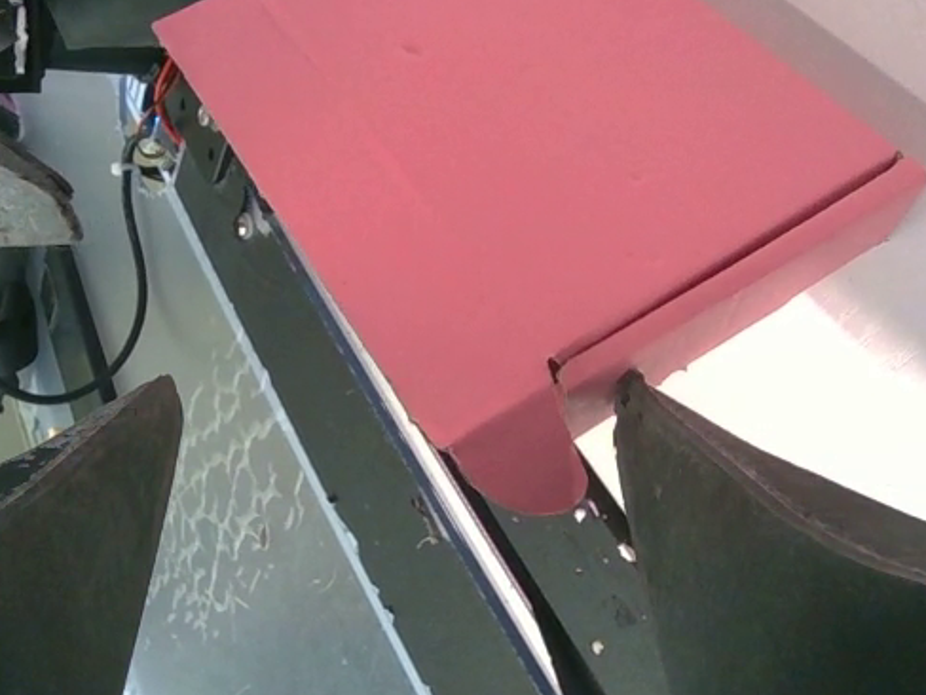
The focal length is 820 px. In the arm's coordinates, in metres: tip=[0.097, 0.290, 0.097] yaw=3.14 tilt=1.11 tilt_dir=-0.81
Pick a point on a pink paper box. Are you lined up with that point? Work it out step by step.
Pink paper box: at (566, 183)
Going straight down, the gripper lands at: (694, 330)
Gap right in the image: about 0.013 m (measured parallel to the ground, though from here the point appears left of the landing spot)
Gap up in the image: about 0.038 m
Image right, in the arm's axes = (cos(yaw), sin(yaw)) = (cos(3.14), sin(3.14)) = (-1.000, 0.002)
Image up, in the arm's axes = (-sin(yaw), cos(yaw)) = (-0.002, -1.000)
Move = gap right * image right + gap up * image up = 0.013 * (-1.000, 0.002) + 0.038 * (-0.002, -1.000) = (-0.013, -0.038) m
New position = tip + move = (0.097, 0.290) + (-0.013, -0.038) = (0.084, 0.252) m
Length of the move = sqrt((-0.013)^2 + (-0.038)^2) = 0.040 m
Lined up (within 0.02 m)? 0.040 >= 0.02, so no
